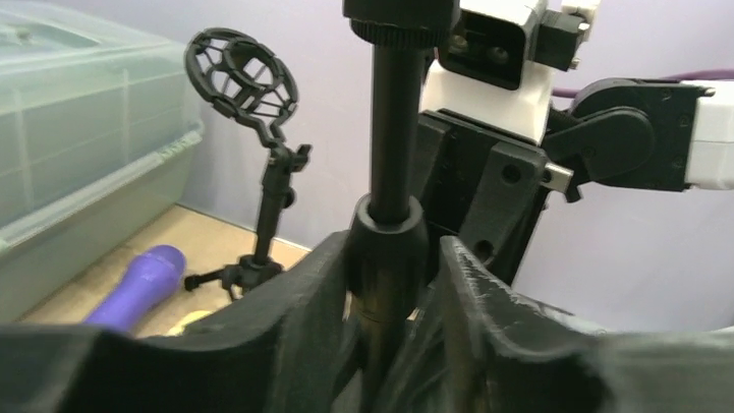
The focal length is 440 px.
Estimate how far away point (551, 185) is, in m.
0.195
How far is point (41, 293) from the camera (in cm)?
37.4
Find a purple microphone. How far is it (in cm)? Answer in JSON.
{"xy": [149, 283], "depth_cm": 39.9}
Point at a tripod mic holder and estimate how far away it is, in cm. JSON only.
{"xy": [229, 61], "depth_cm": 34.2}
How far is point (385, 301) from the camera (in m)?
0.137
